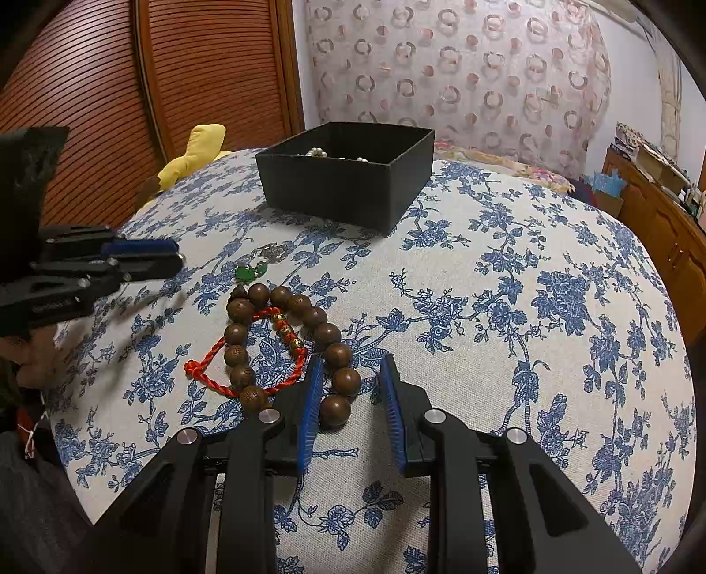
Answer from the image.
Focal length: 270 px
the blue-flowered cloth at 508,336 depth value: 14 cm
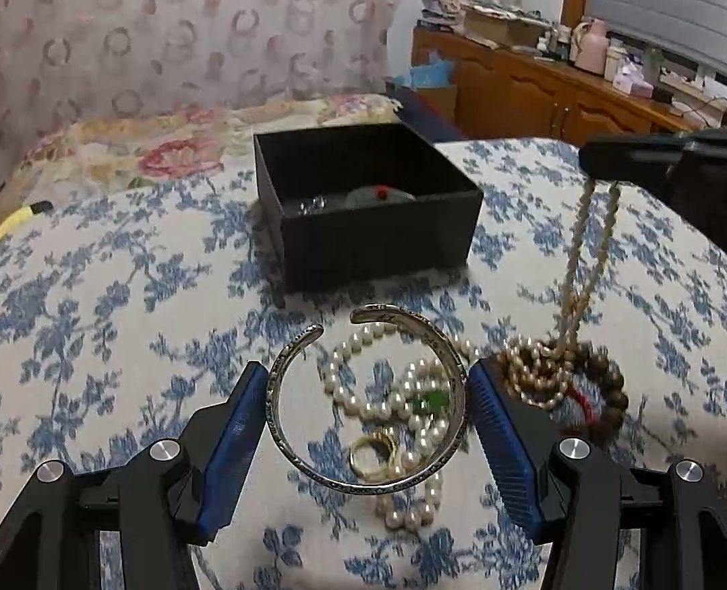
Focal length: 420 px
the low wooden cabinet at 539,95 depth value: 143 cm
